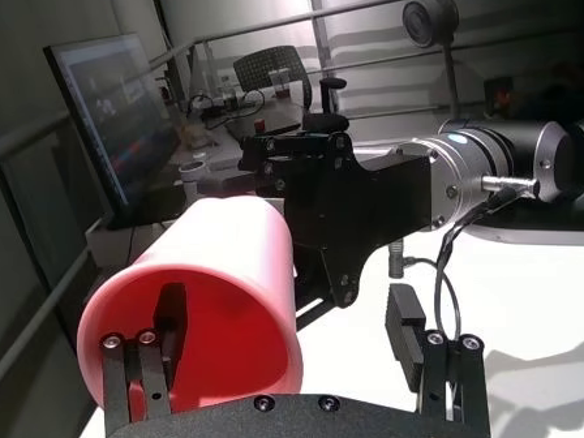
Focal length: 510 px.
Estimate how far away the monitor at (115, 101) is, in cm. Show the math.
Actual span ≈ 34.6 cm
Opposite edges: (89, 41), (150, 182)
Span in pixels = √((150 − 89)² + (182 − 41)²) = 154 px
Distance = focal length × actual span / span in pixels = 510 × 34.6 / 154 = 114.6 cm
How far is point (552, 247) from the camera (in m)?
0.648
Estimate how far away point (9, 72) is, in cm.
141.6
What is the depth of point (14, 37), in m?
1.484
